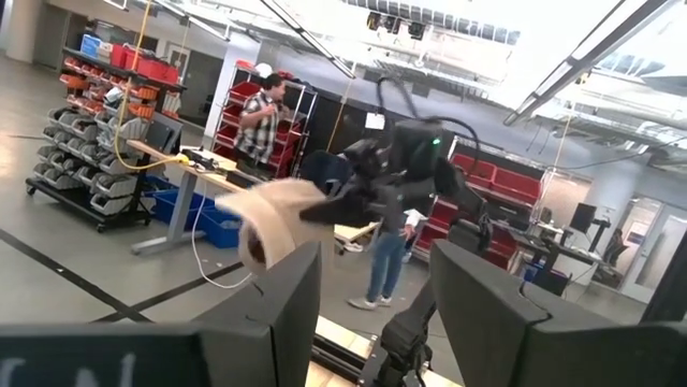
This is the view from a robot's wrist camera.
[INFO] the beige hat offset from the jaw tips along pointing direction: 30 cm
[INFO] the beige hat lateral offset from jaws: left 9 cm
